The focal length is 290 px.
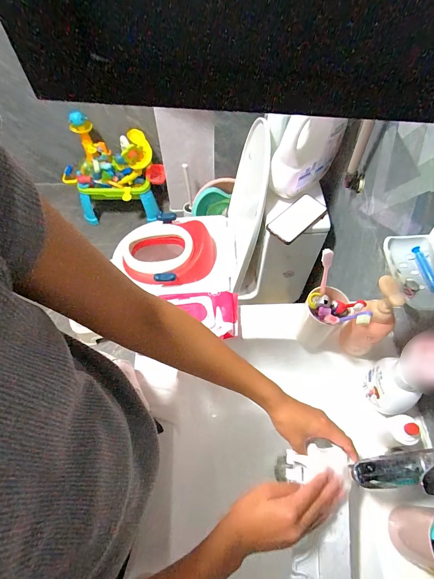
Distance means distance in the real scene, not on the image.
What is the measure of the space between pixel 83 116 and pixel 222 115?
66.2cm

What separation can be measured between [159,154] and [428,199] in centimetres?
133.5

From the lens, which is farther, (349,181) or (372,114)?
(349,181)

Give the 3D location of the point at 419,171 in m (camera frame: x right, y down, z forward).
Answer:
(0.326, -0.189, 0.477)

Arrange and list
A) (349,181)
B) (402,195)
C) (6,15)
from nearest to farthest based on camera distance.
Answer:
(6,15) → (402,195) → (349,181)

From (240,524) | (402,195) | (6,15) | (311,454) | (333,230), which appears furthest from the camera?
(333,230)

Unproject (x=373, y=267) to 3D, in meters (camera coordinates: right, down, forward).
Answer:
(0.335, -0.044, 0.621)

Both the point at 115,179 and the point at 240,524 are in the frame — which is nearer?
the point at 240,524

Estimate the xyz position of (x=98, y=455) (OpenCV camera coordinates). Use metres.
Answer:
(-0.112, 0.157, 0.271)

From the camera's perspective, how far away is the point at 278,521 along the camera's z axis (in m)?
0.316

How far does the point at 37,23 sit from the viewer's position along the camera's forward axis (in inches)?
8.41

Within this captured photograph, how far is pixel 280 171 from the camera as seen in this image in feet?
2.315

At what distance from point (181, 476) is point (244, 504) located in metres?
0.151

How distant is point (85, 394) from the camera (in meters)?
0.276

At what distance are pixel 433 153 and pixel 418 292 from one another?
0.212 meters

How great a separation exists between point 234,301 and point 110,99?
37.5 cm

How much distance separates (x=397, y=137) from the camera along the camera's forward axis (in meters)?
0.534

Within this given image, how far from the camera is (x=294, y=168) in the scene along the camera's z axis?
26.79 inches

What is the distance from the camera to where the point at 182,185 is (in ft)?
5.137

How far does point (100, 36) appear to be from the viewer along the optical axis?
0.200m

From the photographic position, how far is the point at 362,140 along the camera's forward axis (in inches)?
23.83

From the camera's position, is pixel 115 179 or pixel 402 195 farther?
pixel 115 179

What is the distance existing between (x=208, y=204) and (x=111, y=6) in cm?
137.3
